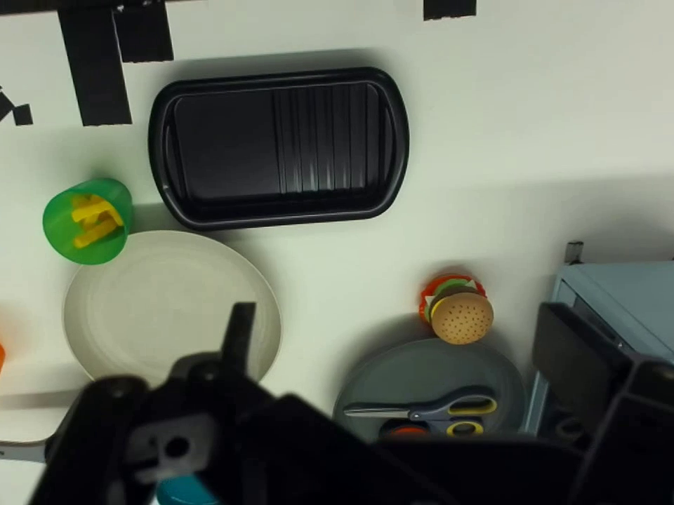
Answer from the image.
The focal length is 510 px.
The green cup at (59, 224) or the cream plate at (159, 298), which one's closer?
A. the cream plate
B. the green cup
B
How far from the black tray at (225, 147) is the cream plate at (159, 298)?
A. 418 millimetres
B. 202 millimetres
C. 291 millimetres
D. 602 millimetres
B
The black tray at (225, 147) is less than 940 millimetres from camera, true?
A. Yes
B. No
A
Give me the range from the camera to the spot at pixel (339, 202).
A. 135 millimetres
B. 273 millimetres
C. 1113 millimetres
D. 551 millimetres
D
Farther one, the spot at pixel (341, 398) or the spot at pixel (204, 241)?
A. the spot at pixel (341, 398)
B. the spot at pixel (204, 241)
A
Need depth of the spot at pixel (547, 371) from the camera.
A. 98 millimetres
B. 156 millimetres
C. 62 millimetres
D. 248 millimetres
B
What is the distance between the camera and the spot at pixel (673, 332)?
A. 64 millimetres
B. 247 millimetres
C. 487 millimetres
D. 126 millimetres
C
